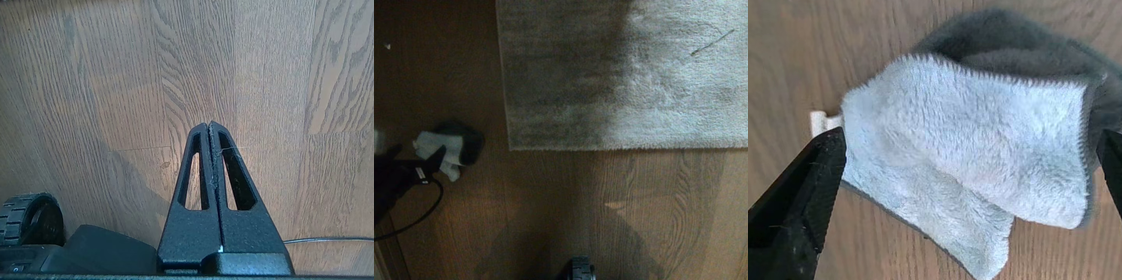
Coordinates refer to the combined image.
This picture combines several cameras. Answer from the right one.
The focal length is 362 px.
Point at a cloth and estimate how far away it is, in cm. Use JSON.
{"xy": [970, 158], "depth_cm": 15.9}
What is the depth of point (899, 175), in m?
0.223
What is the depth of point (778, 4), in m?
0.203
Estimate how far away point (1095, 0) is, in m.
0.187
